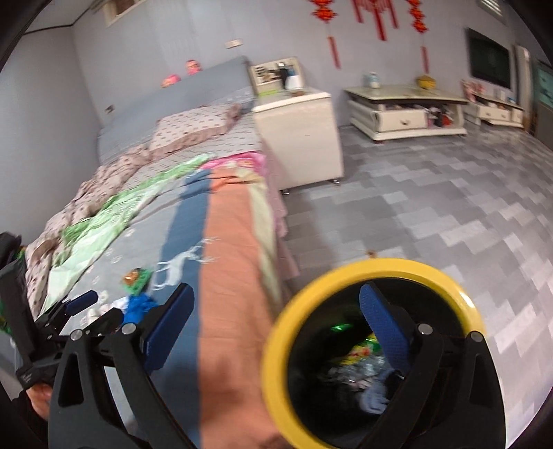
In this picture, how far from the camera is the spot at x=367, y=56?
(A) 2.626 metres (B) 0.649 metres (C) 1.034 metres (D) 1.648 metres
D
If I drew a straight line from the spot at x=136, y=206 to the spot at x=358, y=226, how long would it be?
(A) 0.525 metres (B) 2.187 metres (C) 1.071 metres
C
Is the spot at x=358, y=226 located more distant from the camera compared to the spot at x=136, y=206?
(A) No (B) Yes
B
